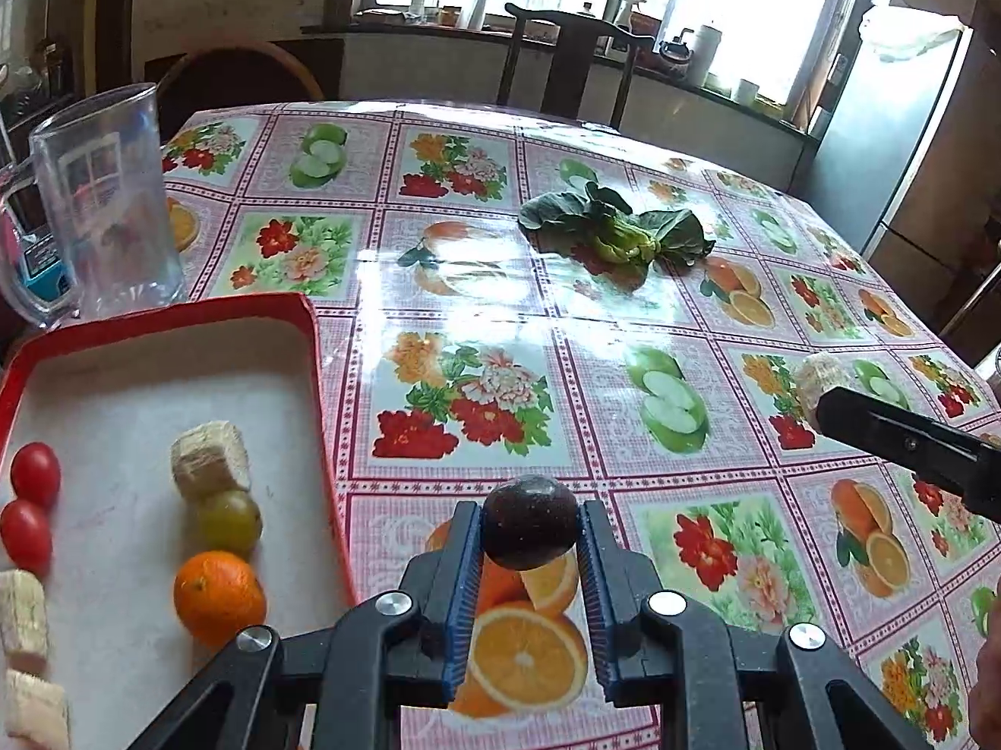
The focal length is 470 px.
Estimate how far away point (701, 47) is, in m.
1.24
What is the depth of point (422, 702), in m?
0.07
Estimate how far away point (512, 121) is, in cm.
43.8
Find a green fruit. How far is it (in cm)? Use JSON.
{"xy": [228, 518], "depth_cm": 14.9}
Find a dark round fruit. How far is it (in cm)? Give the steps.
Position in the image: (528, 531)
Edges: (482, 523), (577, 523)
Apparent size = 577 − 482 = 95 px
Actual size ≈ 2.4 cm
Distance = focal length × actual size / apparent size = 470 × 2.4 / 95 = 11.9 cm
